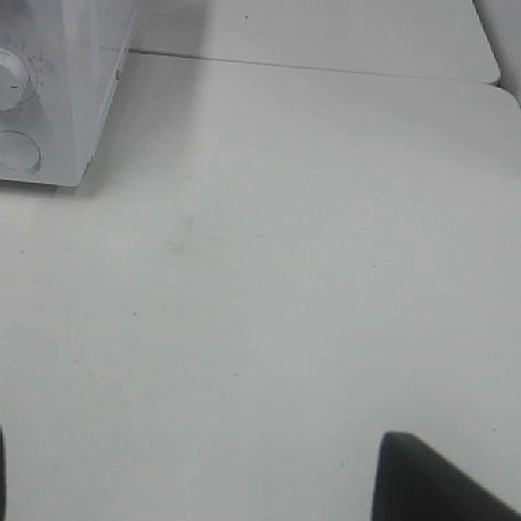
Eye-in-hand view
What advance is still needed to bring the fingertips level with the microwave seen at 49,81? Roughly is fine. Answer in a sentence.
The microwave seen at 49,81 lies ahead of the gripper tips, along the gripper axis, by 38 centimetres.
How far left/right must the TCP travel to sit in line with the microwave seen at 49,81? Roughly is fine. Answer in a sentence.
In the left-right direction, the microwave seen at 49,81 is displaced from the claw by 9 centimetres to the left.
